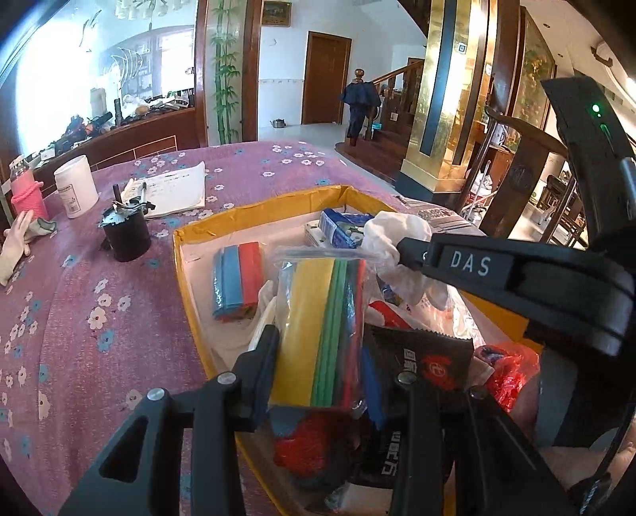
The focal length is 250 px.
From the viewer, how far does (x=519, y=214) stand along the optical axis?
0.61 metres

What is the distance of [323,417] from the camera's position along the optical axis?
10.7 centimetres

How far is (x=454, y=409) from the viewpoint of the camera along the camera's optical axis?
0.203 feet

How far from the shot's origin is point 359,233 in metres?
0.20

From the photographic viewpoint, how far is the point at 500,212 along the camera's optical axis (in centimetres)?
67.5

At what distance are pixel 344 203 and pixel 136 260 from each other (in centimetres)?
27.9

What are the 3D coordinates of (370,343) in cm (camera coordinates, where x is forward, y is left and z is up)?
(10.2, -2.3, -3.3)

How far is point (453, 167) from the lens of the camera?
176.6cm

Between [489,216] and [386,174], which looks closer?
[489,216]

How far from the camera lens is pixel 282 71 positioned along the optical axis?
10.870ft

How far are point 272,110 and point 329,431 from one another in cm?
478.1

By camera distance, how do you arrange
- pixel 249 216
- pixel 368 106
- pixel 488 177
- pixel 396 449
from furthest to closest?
pixel 368 106 → pixel 488 177 → pixel 249 216 → pixel 396 449

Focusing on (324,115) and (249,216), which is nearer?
(249,216)

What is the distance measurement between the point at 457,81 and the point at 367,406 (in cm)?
214.2

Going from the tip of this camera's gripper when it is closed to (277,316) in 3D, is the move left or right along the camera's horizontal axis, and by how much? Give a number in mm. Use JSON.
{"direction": "left", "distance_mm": 20}

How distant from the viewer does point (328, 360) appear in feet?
0.34

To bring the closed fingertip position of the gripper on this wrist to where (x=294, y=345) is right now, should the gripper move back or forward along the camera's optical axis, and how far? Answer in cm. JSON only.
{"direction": "back", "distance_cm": 2.4}

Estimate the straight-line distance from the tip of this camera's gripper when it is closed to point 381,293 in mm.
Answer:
61

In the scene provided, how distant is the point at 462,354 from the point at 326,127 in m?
4.93

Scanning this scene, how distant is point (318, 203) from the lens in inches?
11.97

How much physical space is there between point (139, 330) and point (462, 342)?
25.6 cm

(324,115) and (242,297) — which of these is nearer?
(242,297)

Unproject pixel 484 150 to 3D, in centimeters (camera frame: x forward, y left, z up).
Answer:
(67.5, -62.6, 44.0)

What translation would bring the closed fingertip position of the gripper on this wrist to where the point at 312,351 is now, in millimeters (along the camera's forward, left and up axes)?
(-26, 2, -3)

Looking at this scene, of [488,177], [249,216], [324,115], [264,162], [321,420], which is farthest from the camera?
[324,115]

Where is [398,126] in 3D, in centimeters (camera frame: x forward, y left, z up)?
(278.9, -110.6, 191.8)

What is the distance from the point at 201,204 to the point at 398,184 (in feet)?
7.16
